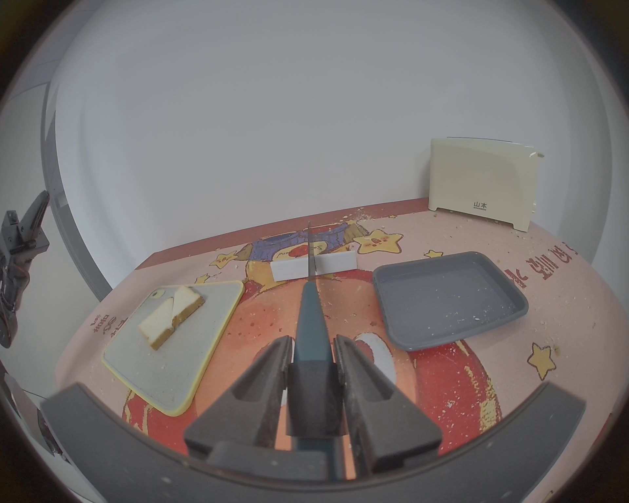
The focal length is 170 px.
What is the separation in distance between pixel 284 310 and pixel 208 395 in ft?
0.373

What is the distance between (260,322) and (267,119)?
0.414m

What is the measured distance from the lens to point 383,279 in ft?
0.614

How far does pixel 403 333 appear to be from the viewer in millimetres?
125

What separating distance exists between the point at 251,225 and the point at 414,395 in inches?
18.86

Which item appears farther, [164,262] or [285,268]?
[164,262]

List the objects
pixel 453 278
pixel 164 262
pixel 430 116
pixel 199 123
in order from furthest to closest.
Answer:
1. pixel 164 262
2. pixel 199 123
3. pixel 430 116
4. pixel 453 278

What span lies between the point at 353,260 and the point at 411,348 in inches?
5.07

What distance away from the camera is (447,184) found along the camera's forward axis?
10.76 inches

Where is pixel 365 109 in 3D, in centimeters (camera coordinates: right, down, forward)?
(11.8, -31.7, 30.2)

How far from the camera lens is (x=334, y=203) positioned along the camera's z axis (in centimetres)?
41.8

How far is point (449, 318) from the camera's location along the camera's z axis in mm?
122

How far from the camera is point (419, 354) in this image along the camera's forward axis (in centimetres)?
10.9

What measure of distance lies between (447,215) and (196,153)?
2.035 feet

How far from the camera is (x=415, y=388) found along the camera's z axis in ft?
0.292

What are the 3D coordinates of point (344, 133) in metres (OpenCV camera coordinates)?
(0.071, -0.266, 0.334)

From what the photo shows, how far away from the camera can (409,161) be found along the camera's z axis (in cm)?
34.9

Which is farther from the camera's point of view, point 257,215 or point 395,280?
point 257,215

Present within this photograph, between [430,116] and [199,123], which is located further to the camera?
[199,123]

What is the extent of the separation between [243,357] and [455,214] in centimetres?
42.2

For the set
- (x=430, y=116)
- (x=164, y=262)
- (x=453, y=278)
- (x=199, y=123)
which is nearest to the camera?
(x=453, y=278)

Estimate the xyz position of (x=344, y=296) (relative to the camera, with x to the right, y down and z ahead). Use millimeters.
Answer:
(35, 49, 184)

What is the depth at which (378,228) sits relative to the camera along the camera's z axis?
0.301m
